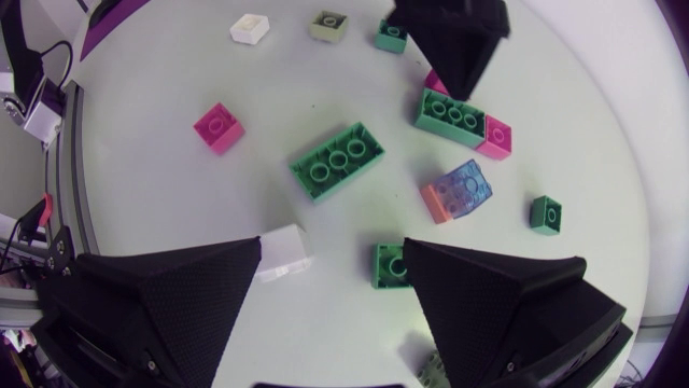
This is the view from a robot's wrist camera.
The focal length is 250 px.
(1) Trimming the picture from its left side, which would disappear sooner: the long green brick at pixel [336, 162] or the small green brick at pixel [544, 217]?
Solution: the long green brick
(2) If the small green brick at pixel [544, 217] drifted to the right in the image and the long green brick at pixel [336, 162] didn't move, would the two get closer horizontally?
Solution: no
